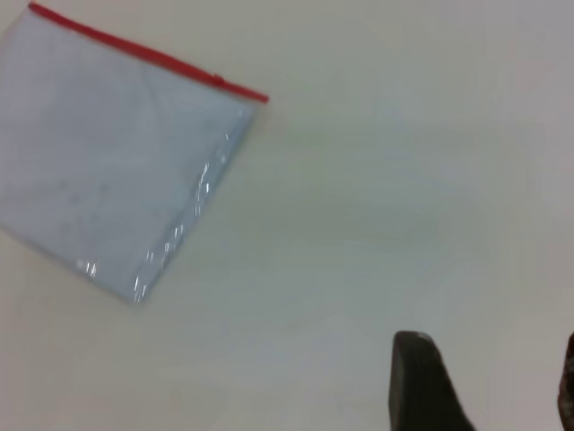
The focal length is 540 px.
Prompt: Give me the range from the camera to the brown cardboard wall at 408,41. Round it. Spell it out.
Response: not found

Prompt: distance camera the bag at 117,170
Roughly is fine. Spell it out.
Response: five hundred thirty-eight millimetres

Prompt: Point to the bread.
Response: bread not visible

